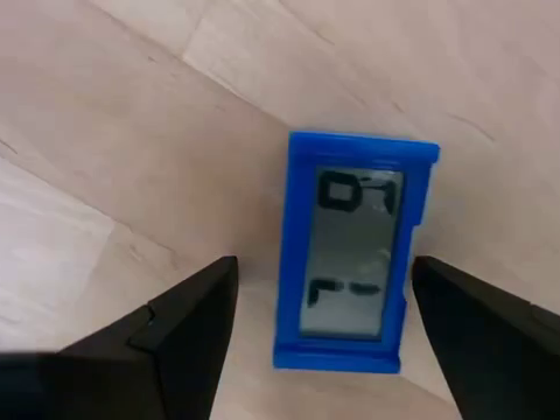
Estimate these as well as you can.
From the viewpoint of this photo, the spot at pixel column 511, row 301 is 7.4 centimeters away.
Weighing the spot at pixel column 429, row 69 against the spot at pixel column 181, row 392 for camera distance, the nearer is the spot at pixel column 181, row 392.
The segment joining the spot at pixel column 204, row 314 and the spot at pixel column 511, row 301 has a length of 6.2 centimeters.
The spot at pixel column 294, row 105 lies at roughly 9.6 centimeters from the camera.
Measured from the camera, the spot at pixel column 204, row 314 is 7.9 centimeters away.
